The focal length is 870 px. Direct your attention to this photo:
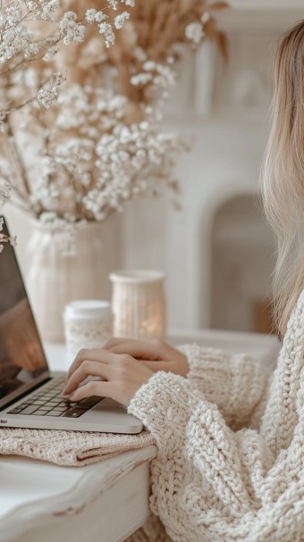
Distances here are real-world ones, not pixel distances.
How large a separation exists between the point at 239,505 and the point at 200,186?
4.54 feet

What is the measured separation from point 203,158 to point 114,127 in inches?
23.2

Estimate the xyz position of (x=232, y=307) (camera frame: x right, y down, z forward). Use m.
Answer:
(0.24, 0.11, 2.56)

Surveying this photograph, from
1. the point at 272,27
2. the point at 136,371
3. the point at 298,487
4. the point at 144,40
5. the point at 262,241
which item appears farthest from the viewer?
the point at 262,241

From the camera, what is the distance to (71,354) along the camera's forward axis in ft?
4.81

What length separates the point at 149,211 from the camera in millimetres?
2287

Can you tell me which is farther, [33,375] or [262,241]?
[262,241]

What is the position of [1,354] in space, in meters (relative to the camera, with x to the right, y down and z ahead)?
(-0.21, 0.12, 1.19)

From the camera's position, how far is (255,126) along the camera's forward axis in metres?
2.18

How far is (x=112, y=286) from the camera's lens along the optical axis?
1.94 meters

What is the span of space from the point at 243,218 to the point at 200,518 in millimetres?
1580

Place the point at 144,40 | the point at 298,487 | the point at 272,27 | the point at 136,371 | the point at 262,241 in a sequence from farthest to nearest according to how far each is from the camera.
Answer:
the point at 262,241 → the point at 272,27 → the point at 144,40 → the point at 136,371 → the point at 298,487

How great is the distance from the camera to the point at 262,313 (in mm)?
2541

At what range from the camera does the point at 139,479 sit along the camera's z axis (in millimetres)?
1029

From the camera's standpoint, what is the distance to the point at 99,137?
1671 millimetres

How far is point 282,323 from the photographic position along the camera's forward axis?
3.92 feet

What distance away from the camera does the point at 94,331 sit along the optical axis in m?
1.45

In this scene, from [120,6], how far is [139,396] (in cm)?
90

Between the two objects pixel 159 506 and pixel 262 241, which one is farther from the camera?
pixel 262 241

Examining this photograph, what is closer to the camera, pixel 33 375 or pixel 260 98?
pixel 33 375

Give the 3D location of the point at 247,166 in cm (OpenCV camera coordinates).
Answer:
(24, -27, 222)

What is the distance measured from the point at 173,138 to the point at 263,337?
0.52m

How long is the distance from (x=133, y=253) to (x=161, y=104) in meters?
0.74
